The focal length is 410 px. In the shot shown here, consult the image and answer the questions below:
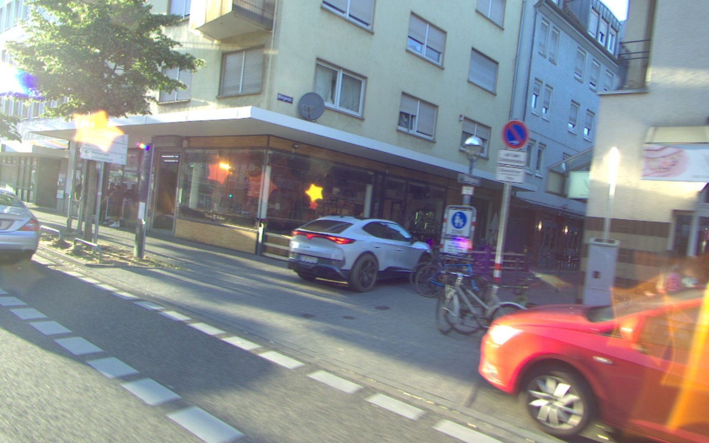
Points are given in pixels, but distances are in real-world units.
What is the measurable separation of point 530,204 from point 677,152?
48.3ft

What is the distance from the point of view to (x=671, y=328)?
308 centimetres

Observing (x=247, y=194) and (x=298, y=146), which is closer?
(x=298, y=146)

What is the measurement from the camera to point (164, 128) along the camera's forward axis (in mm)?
14071

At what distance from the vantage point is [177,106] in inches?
635

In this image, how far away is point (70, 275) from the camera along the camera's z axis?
25.7 ft

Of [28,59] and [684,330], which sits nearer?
[684,330]

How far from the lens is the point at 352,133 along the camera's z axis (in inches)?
584

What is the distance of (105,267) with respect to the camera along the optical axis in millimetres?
9054

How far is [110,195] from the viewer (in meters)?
18.3

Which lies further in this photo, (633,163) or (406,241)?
(406,241)

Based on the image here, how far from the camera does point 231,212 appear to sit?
17.2 meters

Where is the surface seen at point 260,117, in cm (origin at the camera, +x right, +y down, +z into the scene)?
(-242, -259, 1077)

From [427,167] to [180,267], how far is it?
31.0ft

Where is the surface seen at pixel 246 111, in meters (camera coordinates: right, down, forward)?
(-2.76, -2.71, 10.74)

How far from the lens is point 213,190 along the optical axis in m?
16.6

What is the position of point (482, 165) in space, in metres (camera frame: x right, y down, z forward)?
(6.08, -2.57, 19.47)

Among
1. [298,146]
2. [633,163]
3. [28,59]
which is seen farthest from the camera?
[298,146]

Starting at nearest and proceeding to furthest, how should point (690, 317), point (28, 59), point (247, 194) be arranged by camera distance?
point (690, 317) < point (28, 59) < point (247, 194)

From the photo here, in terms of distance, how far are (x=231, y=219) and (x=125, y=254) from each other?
338 cm

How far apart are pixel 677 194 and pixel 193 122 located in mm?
11865

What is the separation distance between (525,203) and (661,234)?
13773 millimetres

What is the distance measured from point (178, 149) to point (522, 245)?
18406 millimetres
